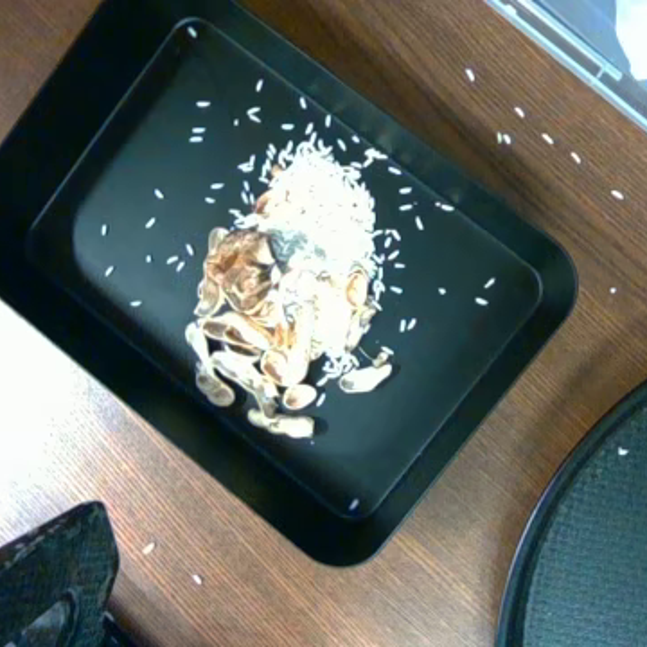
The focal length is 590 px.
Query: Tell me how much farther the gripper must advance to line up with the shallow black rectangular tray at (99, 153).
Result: Roughly 263 millimetres ahead of the tips.
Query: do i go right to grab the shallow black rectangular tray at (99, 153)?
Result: No
